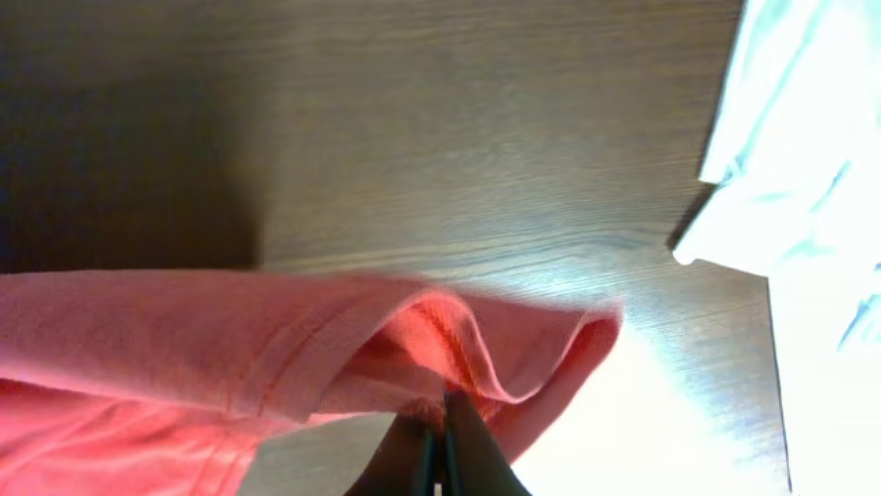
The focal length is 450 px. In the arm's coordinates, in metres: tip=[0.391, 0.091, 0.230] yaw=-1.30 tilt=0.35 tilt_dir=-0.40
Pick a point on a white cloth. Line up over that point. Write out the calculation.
White cloth: at (785, 226)
Spot straight below the gripper: (365, 243)
Error right in the image ≈ 0.366 m
Error up in the image ≈ 0.006 m
Image right, in the arm's axes = (cos(yaw), sin(yaw)) = (cos(-1.30), sin(-1.30)) = (0.267, -0.964)
Image up, in the arm's axes = (-sin(yaw), cos(yaw)) = (0.964, 0.267)
Move = error right * image right + error up * image up = 0.366 * (0.267, -0.964) + 0.006 * (0.964, 0.267) = (0.104, -0.351) m
Goal = tip + move = (0.391, 0.091) + (0.104, -0.351) = (0.495, -0.260) m
Distance to move = sqrt(0.104^2 + (-0.351)^2) = 0.366 m
Lined up before moving (within 0.02 m)? 0.366 >= 0.02, so no
